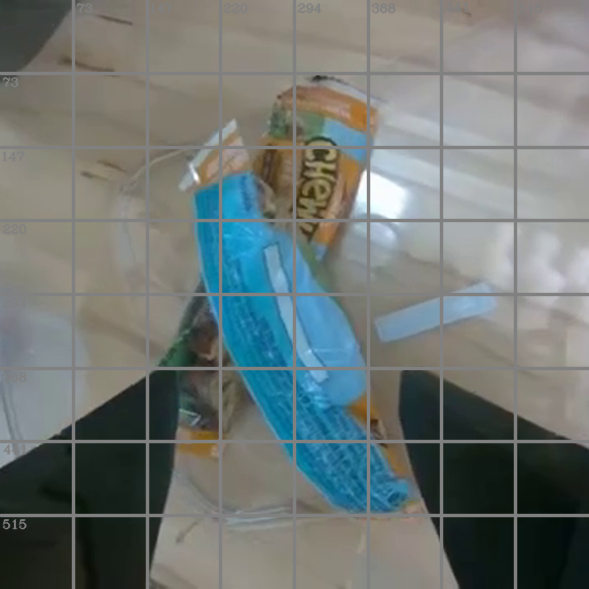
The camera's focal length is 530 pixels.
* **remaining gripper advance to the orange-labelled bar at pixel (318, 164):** 80mm
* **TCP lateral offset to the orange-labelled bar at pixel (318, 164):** 15mm right
